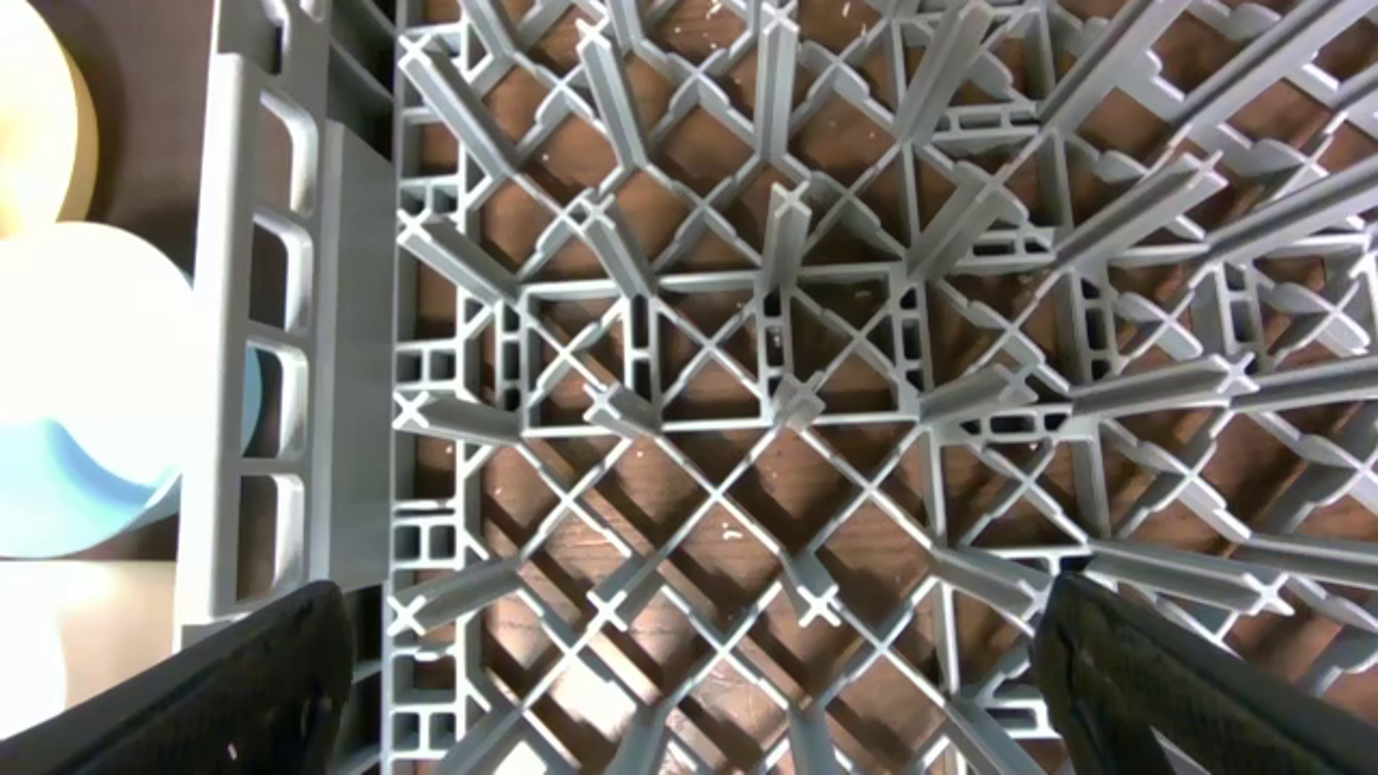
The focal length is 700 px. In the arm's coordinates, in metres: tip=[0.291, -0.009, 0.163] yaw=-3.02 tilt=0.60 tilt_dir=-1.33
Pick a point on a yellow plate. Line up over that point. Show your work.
Yellow plate: pixel (50, 153)
Where the gripper would land: (722, 554)
Error right in the picture ≈ -0.296 m
Error up in the picture ≈ 0.169 m
Picture right, in the arm's axes = (cos(yaw), sin(yaw)) = (cos(-3.02), sin(-3.02)) = (-0.993, -0.121)
Picture up, in the arm's axes = (-sin(yaw), cos(yaw)) = (0.121, -0.993)
Move = error right × picture right + error up × picture up = -0.296 × (-0.993, -0.121) + 0.169 × (0.121, -0.993) = (0.314, -0.132) m
Target = tip + move = (0.291, -0.009) + (0.314, -0.132) = (0.605, -0.141) m
Distance to move = √(0.314² + (-0.132)²) = 0.341 m
Lined up to begin with (within 0.02 m)? 0.341 ≥ 0.02, so no
